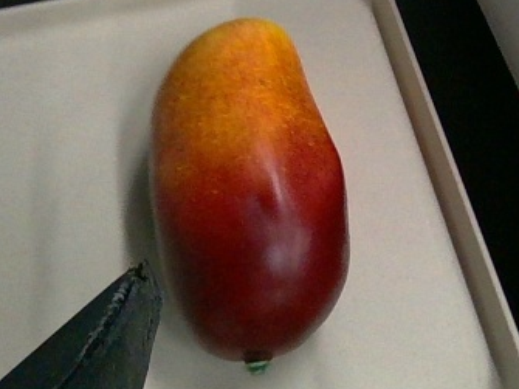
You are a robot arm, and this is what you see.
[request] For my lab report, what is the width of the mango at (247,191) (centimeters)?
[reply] 5.7 cm
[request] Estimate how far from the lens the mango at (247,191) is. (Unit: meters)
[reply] 0.178 m
